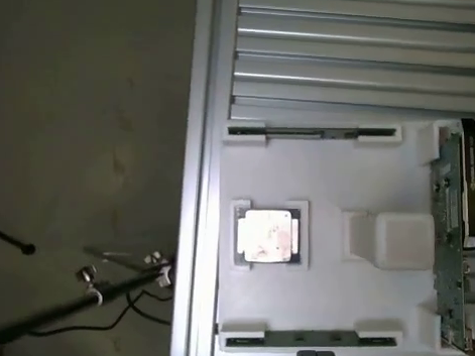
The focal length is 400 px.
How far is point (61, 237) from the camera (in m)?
1.218
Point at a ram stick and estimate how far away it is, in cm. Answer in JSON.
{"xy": [312, 339], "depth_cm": 31.8}
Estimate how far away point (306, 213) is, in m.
0.328
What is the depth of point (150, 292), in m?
1.196
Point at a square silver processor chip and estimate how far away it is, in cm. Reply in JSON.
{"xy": [264, 237], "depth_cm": 32.3}
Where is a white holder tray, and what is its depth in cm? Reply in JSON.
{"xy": [388, 299], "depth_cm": 33.5}
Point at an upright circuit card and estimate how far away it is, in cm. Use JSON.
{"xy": [456, 239], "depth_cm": 27.2}
